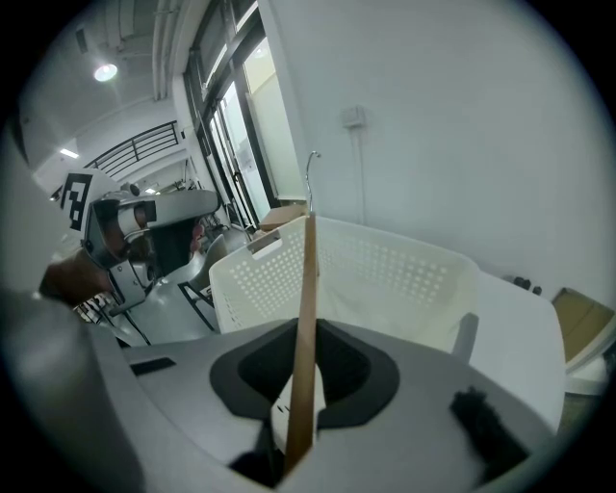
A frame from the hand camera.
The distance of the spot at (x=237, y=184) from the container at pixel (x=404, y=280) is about 262.2 centimetres.
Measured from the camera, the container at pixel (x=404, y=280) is 22.7 centimetres away.
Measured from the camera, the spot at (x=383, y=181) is 54.1 centimetres away.
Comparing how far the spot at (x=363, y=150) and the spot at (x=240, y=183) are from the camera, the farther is the spot at (x=240, y=183).
